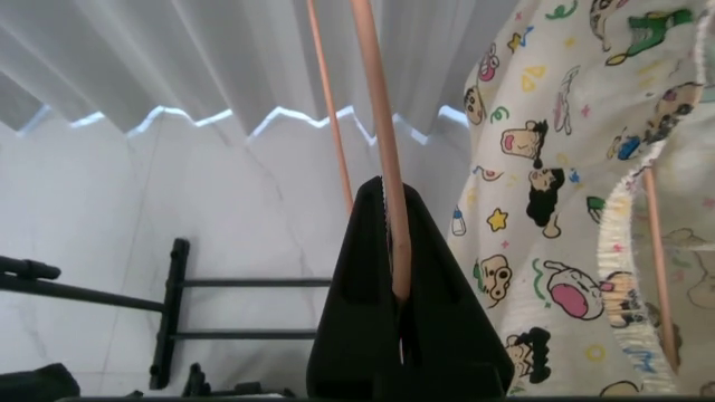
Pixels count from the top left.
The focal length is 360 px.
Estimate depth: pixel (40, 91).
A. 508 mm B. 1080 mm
B.
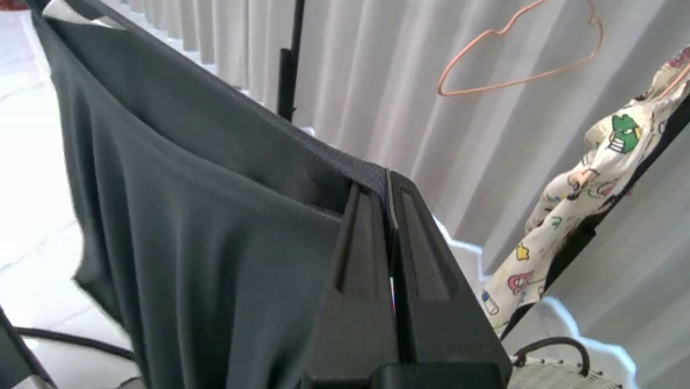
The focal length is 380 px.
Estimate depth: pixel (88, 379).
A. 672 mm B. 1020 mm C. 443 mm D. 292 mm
B.
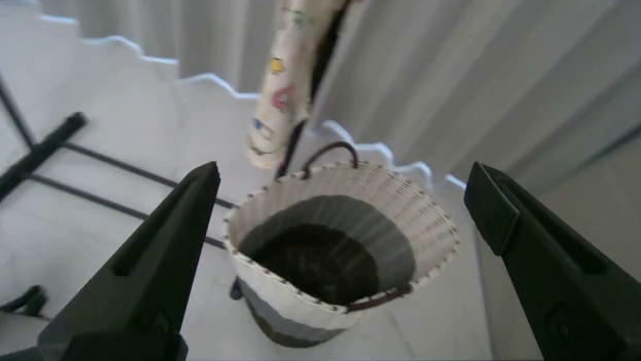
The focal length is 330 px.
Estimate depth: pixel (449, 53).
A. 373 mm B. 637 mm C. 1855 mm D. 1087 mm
D.
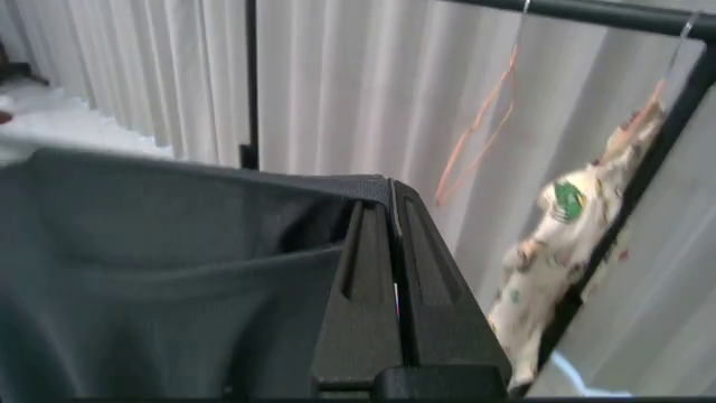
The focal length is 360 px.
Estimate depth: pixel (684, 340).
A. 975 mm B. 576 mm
A.
